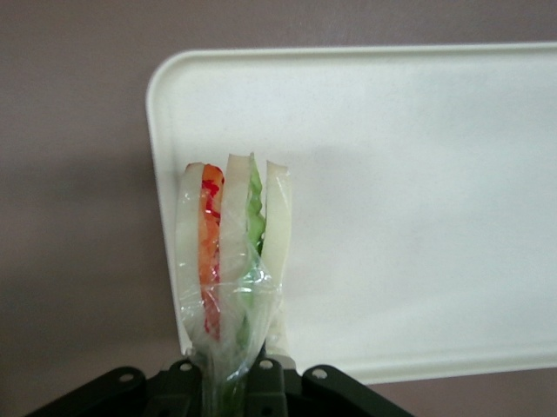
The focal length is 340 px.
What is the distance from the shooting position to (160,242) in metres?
0.257

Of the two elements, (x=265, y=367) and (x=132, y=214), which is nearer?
(x=265, y=367)

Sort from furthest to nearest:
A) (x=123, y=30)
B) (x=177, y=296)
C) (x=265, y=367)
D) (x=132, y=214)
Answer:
(x=177, y=296) → (x=132, y=214) → (x=123, y=30) → (x=265, y=367)

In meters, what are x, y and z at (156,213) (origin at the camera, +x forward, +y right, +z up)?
(0.251, -0.093, 0.000)

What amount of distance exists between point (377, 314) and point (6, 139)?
307mm

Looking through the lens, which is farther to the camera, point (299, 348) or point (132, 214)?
point (299, 348)

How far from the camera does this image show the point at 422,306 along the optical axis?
28.9 centimetres

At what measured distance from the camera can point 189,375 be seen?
0.107 meters

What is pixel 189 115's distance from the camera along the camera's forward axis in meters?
0.232

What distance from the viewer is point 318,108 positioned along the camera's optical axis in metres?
0.238

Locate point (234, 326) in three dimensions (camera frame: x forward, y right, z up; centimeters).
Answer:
(11.9, -1.6, -4.0)

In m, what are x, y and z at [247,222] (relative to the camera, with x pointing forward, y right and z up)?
(0.135, -0.013, -0.004)

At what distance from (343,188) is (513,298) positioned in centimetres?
18.7

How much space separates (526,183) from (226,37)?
25.3 centimetres

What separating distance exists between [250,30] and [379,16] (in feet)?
0.288

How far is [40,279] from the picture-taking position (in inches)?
10.15

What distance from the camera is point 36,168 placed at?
23.6 cm

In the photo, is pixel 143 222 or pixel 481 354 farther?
pixel 481 354

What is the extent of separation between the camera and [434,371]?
308 mm

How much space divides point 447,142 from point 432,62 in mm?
58

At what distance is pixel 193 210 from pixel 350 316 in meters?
0.197

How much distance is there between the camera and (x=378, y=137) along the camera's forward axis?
0.247m

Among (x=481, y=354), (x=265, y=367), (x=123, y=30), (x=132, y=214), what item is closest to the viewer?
(x=265, y=367)
